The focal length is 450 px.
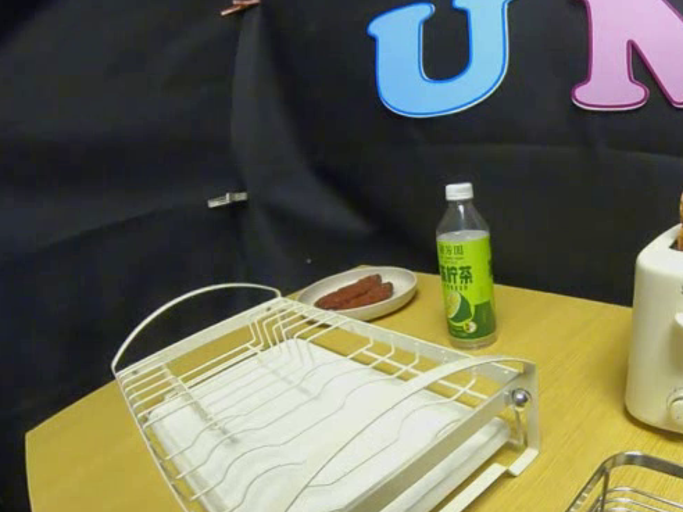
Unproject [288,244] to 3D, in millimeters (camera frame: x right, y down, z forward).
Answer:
(-134, -36, 1130)

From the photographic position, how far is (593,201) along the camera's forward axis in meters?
0.598

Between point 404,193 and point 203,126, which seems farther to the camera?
point 203,126

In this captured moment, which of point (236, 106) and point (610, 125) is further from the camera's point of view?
point (236, 106)

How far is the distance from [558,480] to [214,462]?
308 millimetres

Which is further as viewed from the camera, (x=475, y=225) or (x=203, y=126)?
(x=203, y=126)

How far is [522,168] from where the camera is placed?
2.206ft

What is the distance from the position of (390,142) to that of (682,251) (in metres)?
0.650

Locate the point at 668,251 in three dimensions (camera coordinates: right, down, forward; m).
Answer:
(0.246, -0.017, 0.288)

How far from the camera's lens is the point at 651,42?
0.483 m

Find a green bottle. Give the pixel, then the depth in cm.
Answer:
[467,269], 48.1 cm

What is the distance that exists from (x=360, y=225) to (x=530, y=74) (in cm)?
49.8

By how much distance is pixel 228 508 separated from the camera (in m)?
0.313

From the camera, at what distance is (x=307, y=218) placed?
1.060m

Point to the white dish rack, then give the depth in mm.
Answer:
(324,428), 389 mm

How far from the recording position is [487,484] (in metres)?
0.267

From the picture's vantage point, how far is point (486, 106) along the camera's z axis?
69.6 centimetres

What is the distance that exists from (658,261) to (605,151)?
1.237 ft

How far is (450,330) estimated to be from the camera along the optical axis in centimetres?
51.7
